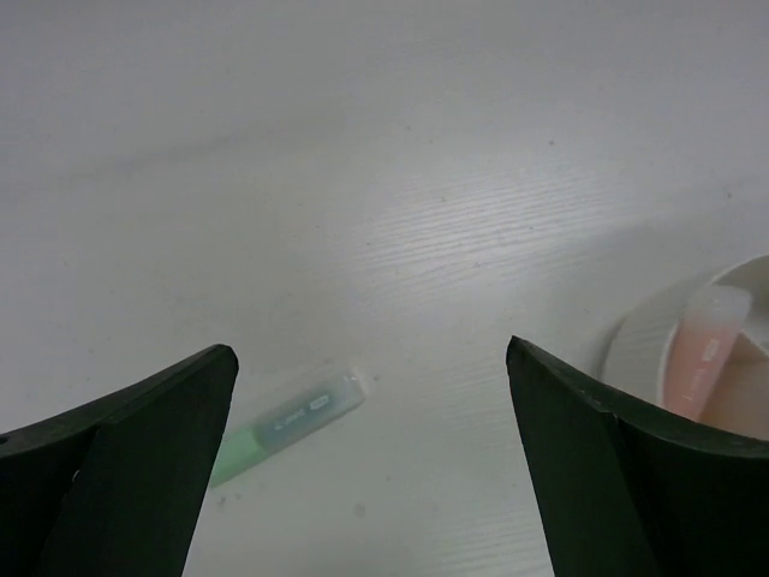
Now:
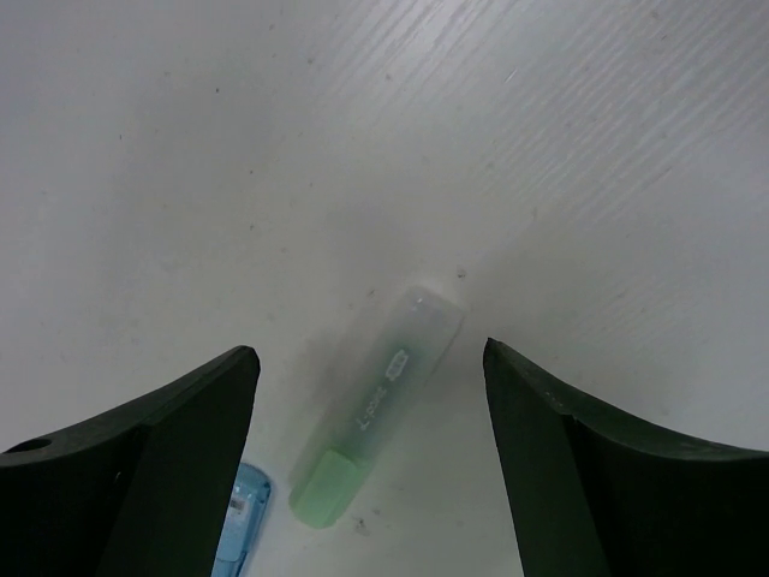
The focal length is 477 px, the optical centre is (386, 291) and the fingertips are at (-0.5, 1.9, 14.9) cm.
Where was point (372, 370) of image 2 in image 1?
[303, 398]
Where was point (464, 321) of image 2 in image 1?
[364, 401]
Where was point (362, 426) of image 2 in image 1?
[276, 427]
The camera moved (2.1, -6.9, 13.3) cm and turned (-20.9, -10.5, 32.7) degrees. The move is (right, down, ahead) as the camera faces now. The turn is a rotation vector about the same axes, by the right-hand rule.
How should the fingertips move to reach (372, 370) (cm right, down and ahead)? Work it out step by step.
Match in image 1: (303, 398)
Lens distortion: small
Without the rotation = (303, 398) rotated by (20.9, 10.5, -32.7) degrees = (409, 233)
Disparity in y = 233 − 370 = -137 px
Pixels from centre = 233 − 291 = -58 px
Depth = (focal length × move down − pixels from centre × move ahead) ÷ disparity = (477 × (-6.9) − (-58) × 13.3) ÷ (-137) = (-3291.3 − (-771.4)) ÷ (-137) = -2519.9 ÷ (-137) = 18.4 cm
Right of the camera = (x − centre x) × depth ÷ focal length = (372 − 386) × 18.4 ÷ 477 = -0.5 cm
Down from the camera = (y − centre y) × depth ÷ focal length = (370 − 291) × 18.4 ÷ 477 = 3.0 cm
Offset = (right, down, depth) − fingertips = (-0.5, 3.0, 18.4) − (-0.5, 1.9, 14.9) = (0.0, 1.1, 3.5) cm
Is that point where the fingertips would close? no
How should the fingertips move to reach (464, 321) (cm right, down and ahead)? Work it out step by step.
Match in image 1: (364, 401)
Lens distortion: small
Without the rotation = (364, 401) rotated by (20.9, 10.5, -32.7) degrees = (462, 203)
Disparity in y = 203 − 321 = -118 px
Pixels from centre = 203 − 291 = -88 px
Depth = (focal length × move down − pixels from centre × move ahead) ÷ disparity = (477 × (-6.9) − (-88) × 13.3) ÷ (-118) = (-3291.3 − (-1170.4)) ÷ (-118) = -2120.9 ÷ (-118) = 18.0 cm
Right of the camera = (x − centre x) × depth ÷ focal length = (464 − 386) × 18.0 ÷ 477 = 2.9 cm
Down from the camera = (y − centre y) × depth ÷ focal length = (321 − 291) × 18.0 ÷ 477 = 1.1 cm
Offset = (right, down, depth) − fingertips = (2.9, 1.1, 18.0) − (-0.5, 1.9, 14.9) = (3.4, -0.8, 3.1) cm
Is that point where the fingertips would close? no
